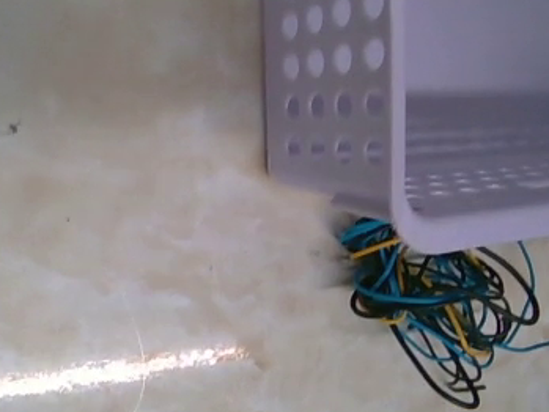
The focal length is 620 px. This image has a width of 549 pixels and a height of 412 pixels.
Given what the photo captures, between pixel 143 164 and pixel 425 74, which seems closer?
pixel 143 164

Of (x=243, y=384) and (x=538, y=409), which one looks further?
(x=538, y=409)

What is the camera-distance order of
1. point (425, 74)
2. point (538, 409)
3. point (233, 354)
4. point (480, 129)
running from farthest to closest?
point (538, 409)
point (480, 129)
point (425, 74)
point (233, 354)

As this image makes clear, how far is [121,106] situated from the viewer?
217 mm

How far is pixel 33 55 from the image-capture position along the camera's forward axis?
0.198 meters

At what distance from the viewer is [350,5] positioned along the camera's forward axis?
0.193 meters

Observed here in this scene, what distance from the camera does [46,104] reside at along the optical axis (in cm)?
20.2

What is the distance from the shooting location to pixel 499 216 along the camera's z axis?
20.7 centimetres

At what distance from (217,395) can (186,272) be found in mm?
55

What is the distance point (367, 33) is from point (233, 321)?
0.126 meters

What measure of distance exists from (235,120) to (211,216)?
3.9 cm

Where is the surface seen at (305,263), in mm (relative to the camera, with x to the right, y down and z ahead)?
(13, 25, 270)

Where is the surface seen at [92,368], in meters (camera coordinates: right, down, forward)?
(-0.067, 0.060, 0.221)

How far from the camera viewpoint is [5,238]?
0.199 m

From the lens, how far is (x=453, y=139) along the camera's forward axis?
0.311 metres

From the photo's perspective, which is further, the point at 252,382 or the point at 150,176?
the point at 252,382

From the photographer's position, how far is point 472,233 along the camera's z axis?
19.9 centimetres

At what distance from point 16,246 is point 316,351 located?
141mm

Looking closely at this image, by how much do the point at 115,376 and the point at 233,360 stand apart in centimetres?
5.1

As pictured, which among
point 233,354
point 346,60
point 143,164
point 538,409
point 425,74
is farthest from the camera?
point 538,409

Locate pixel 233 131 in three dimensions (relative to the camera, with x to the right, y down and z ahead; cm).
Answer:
(-1.6, -2.9, 24.4)

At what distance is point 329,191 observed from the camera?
21.1 cm

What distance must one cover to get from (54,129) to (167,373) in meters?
0.103
